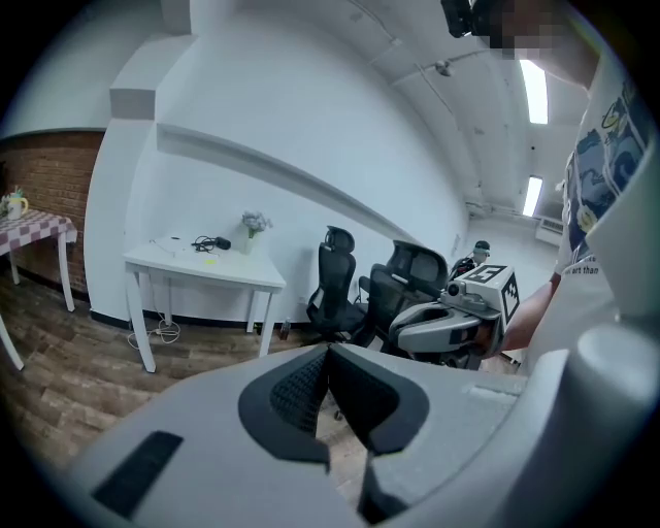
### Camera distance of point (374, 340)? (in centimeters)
The depth is 87.2 cm.

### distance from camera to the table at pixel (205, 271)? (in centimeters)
I'd estimate 61.3 cm.

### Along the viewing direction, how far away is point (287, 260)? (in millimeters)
Close to 1442 mm.

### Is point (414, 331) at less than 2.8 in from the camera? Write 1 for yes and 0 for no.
0

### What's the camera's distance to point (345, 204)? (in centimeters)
It's 160.8 cm away.

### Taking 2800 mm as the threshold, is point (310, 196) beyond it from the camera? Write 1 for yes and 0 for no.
0

